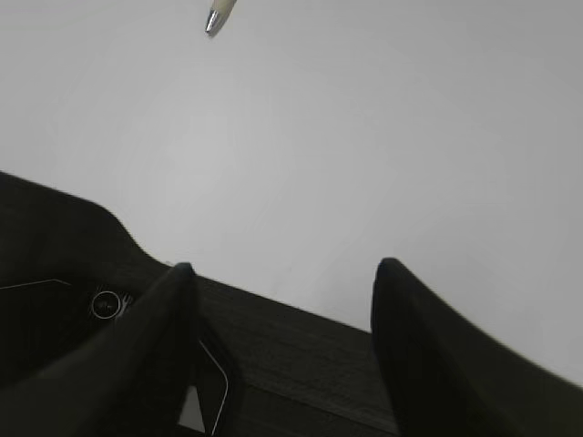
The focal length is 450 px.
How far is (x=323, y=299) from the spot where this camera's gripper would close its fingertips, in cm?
17.4

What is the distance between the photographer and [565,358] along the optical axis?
0.952 feet

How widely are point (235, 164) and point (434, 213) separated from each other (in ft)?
0.460

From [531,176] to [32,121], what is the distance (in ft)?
1.137

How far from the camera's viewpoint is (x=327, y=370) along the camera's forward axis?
3.220 ft

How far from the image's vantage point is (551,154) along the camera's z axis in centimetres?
32.2

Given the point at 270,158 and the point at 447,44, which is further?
the point at 447,44

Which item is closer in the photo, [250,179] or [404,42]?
[250,179]

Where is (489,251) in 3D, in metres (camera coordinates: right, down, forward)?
(0.132, 0.034, 0.303)

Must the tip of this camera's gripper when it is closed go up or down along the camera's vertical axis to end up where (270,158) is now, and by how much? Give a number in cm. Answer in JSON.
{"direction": "up", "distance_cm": 5.5}

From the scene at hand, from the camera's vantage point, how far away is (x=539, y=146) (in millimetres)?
323

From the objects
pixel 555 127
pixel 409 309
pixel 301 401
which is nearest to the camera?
pixel 409 309

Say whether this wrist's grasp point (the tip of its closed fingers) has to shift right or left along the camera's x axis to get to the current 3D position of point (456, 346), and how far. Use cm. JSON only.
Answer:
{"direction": "right", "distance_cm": 3.0}

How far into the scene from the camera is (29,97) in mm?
309

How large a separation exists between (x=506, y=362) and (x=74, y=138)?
0.993ft

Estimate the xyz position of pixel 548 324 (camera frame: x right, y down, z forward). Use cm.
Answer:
(16.7, 8.0, 29.4)

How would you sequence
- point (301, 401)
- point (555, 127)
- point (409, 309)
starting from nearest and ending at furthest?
point (409, 309), point (555, 127), point (301, 401)

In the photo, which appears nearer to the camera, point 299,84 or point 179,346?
point 179,346

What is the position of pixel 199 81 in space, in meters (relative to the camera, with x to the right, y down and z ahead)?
(-0.066, -0.085, 0.319)

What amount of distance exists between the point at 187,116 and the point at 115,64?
0.064 meters

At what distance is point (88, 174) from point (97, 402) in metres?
0.265

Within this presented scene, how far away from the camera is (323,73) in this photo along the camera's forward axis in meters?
0.326

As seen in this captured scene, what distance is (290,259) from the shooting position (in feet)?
0.966

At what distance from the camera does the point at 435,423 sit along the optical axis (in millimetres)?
79

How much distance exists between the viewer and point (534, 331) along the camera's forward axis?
293 mm

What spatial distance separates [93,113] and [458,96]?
259 millimetres

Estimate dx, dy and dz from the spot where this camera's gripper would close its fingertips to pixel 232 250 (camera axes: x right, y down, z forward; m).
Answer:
(-0.039, 0.007, 0.173)
